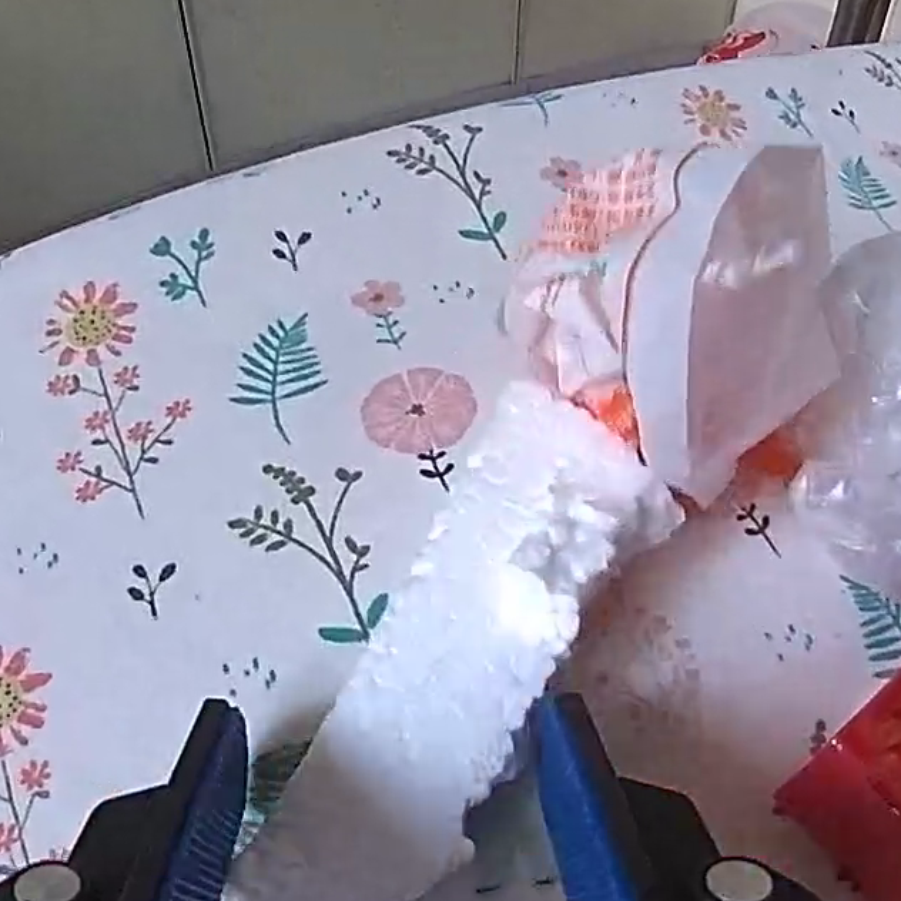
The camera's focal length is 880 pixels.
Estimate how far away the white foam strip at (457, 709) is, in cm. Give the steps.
Actual size ≈ 2.6 cm
Opposite edges: (361, 651), (515, 744)
Size in the image = √((515 - 361)² + (744 - 651)²) = 180 px
Distance from the camera = focal length × actual size / size in the image = 880 × 2.6 / 180 = 12.7 cm
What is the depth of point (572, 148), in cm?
20.8
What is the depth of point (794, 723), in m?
0.134
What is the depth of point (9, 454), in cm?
16.4
